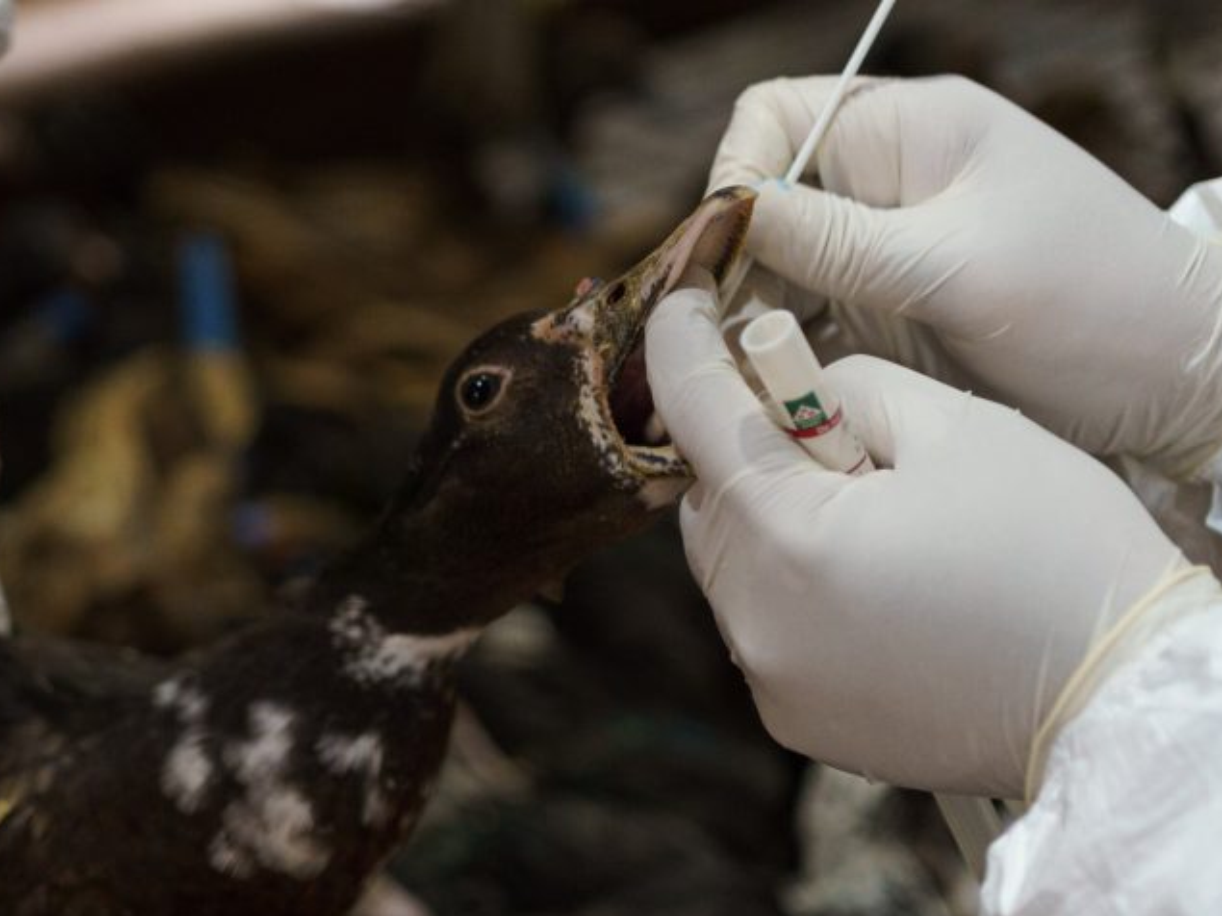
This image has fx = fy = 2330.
Q: i need the depth for the surface at [961, 591]
In centimetres, please. Just the number.
A: 56.6
Q: What's the depth to the white latex glove near [907, 564] (centimetres)? Just the number.
A: 56.7
Q: Checking: how far is the plastic sample vial from my camera right now (centimetres)? Just the number.
A: 57.3
Q: Tell me the distance from the camera to the surface at [959, 551]. In centimetres, please. Just the number.
A: 56.7
Q: The plastic sample vial near [801, 391] from the white latex glove near [907, 564], distance (centimetres)? Just the number.
A: 5.0
Q: Guess how far the surface at [510, 564] is from the lens. In centimetres, please. Just the number.
A: 63.6
Q: Checking: how far is the surface at [430, 649] from the surface at [961, 591] (centimetres)? Just the number.
A: 15.9
